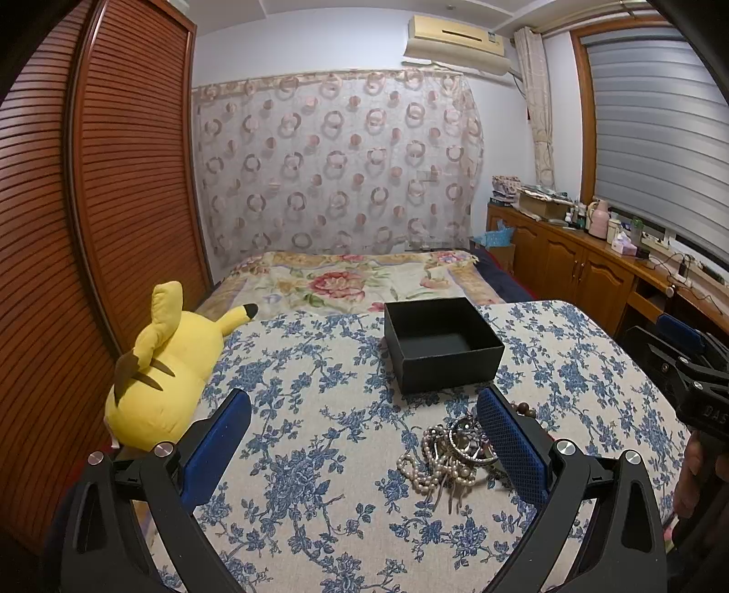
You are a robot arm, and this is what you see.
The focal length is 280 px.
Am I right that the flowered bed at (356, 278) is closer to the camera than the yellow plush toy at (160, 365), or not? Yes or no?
No

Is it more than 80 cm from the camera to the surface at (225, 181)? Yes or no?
Yes

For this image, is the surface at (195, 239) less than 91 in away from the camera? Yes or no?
Yes

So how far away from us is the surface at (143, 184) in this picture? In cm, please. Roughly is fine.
That's 68 cm.

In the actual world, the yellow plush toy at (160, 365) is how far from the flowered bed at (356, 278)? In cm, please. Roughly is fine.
Roughly 97 cm.

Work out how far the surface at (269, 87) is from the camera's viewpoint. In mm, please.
It's 1535 mm away.

